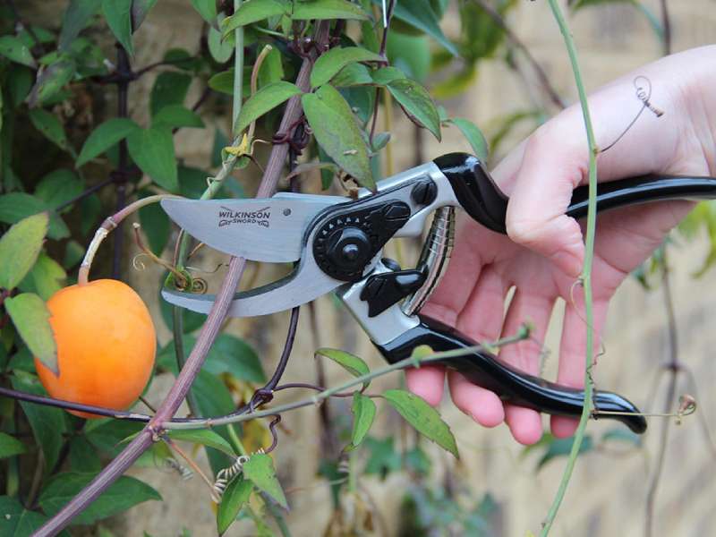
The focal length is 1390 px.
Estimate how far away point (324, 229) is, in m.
0.55
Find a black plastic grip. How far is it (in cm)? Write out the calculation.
Location: (508, 378)
Endpoints: (377, 345), (645, 426)
Apparent size = sqrt((645 - 377)^2 + (426 - 345)^2) = 280 px
Real size ≈ 12.1 cm
Depth = focal length * real size / apparent size = 1390 * 12.1 / 280 = 60.1 cm
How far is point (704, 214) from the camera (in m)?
0.88
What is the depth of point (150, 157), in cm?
58.6
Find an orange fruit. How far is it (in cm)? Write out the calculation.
Location: (99, 345)
Endpoints: (96, 417), (103, 279)
Apparent size = sqrt((103 - 96)^2 + (417 - 279)^2) = 138 px
Real size ≈ 4.9 cm
Depth = focal length * real size / apparent size = 1390 * 4.9 / 138 = 49.4 cm
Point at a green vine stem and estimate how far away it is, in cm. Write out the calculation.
Location: (346, 386)
Endpoints: (161, 426), (529, 332)
Apparent size = sqrt((529 - 161)^2 + (426 - 332)^2) = 380 px
Real size ≈ 13.5 cm
Depth = focal length * real size / apparent size = 1390 * 13.5 / 380 = 49.4 cm
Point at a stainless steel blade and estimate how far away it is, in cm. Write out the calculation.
Location: (251, 224)
Endpoints: (166, 213), (345, 200)
Apparent size = sqrt((345 - 166)^2 + (213 - 200)^2) = 179 px
Real size ≈ 6.9 cm
Depth = focal length * real size / apparent size = 1390 * 6.9 / 179 = 53.6 cm
